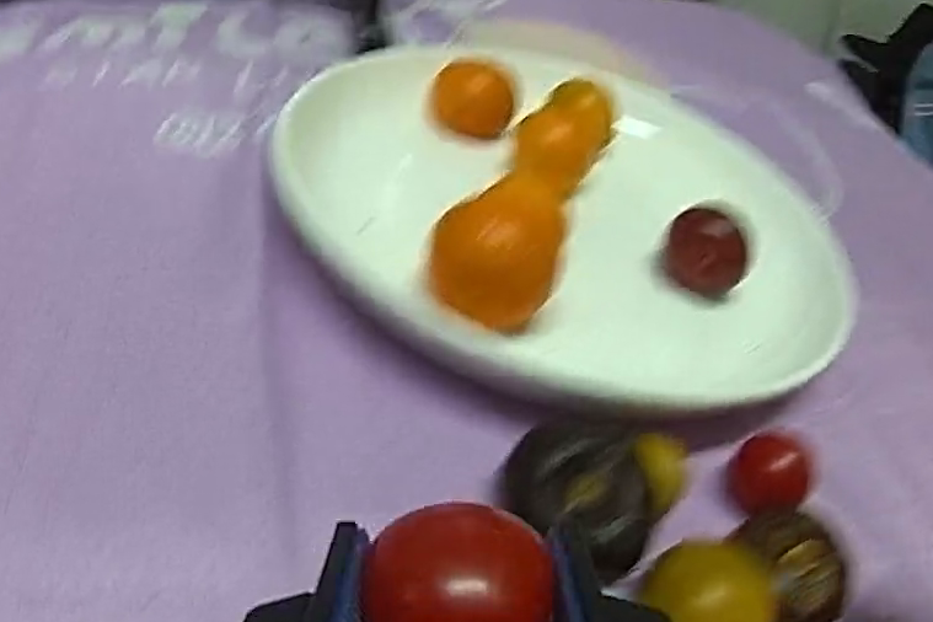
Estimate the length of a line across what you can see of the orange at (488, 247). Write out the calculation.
Real span ≈ 4.5 cm
Edges: (432, 233), (560, 265)
Span in the image = √((560 − 432)² + (265 − 233)²) = 132 px
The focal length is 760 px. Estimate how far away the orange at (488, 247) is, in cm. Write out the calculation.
Depth = focal length × real span ÷ span in the image = 760 × 4.5 ÷ 132 = 25.9 cm
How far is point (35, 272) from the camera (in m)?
0.242
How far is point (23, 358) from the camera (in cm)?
21.6
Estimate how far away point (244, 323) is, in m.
0.248
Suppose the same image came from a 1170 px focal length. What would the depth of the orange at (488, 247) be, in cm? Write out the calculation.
Depth = focal length × real span ÷ span in the image = 1170 × 4.5 ÷ 132 = 39.9 cm
